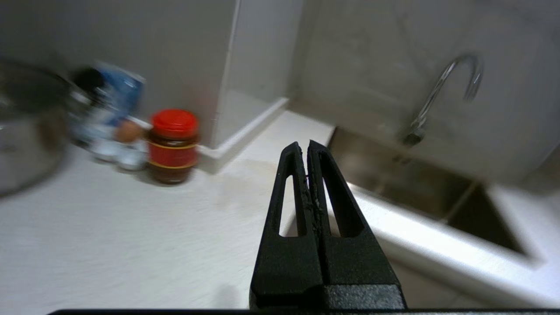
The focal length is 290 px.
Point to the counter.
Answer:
(131, 245)

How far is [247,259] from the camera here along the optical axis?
38.9 centimetres
